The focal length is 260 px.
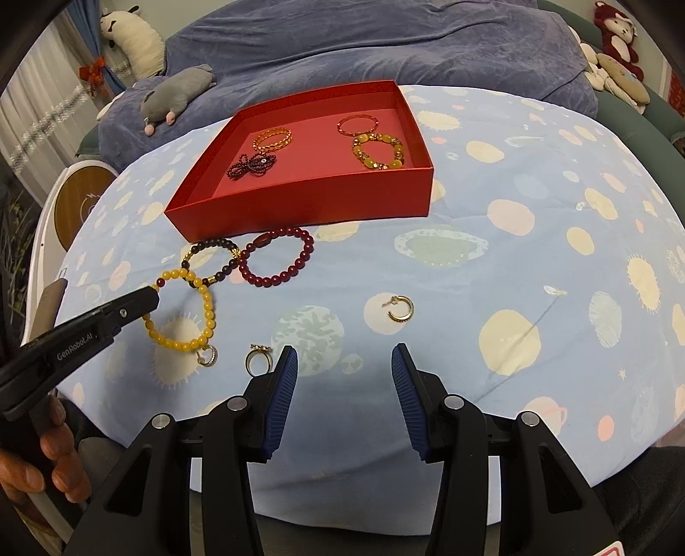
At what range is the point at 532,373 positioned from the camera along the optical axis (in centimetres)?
13.1

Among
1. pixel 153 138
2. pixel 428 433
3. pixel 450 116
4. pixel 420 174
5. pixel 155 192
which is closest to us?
pixel 428 433

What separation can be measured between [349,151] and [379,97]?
130 millimetres

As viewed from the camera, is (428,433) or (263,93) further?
(263,93)

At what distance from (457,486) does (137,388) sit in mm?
254

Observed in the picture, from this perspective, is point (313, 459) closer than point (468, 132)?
Yes

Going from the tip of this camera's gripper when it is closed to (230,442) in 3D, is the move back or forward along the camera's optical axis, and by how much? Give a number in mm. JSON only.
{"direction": "back", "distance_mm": 71}

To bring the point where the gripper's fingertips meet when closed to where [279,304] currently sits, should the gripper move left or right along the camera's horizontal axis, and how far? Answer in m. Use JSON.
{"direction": "left", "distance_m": 0.048}

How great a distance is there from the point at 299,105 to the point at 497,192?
0.30m

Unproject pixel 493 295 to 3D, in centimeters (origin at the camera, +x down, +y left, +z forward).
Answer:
(0.6, -10.4, 16.3)

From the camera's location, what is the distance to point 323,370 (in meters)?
0.16

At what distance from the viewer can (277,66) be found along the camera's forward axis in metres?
0.86

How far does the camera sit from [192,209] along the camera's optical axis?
20.3 centimetres

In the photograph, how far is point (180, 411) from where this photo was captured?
0.16 m

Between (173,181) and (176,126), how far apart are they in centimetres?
76.4

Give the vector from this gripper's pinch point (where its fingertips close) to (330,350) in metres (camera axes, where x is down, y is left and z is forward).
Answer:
(0.004, 0.010, 0.038)

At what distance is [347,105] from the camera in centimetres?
32.1

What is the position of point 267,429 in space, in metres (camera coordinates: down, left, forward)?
(0.043, 0.023, 0.070)

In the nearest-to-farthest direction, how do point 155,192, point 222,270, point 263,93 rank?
1. point 222,270
2. point 155,192
3. point 263,93

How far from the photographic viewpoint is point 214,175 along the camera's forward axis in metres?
0.28

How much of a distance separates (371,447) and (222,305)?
0.15 meters

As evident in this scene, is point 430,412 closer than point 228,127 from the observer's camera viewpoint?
Yes

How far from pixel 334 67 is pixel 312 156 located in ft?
2.32

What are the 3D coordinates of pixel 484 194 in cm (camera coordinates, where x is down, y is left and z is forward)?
(-8.6, -13.1, 21.1)

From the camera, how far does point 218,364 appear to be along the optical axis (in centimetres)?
17.5

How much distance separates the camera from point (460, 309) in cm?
16.4

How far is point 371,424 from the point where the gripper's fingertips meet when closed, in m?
0.05
